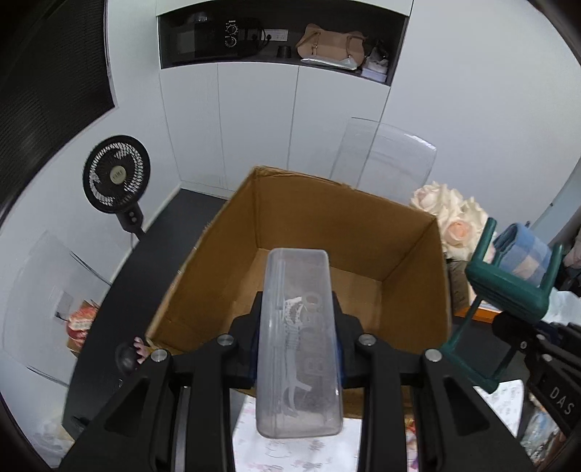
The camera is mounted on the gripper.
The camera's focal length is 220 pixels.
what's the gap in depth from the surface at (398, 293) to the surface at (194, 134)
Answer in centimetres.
81.2
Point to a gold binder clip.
Gold binder clip not found
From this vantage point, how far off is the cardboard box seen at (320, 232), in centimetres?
37.5
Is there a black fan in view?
Yep
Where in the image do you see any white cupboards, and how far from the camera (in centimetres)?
(261, 127), 105.2 centimetres
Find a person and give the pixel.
Person not found
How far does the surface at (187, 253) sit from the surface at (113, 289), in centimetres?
20.7
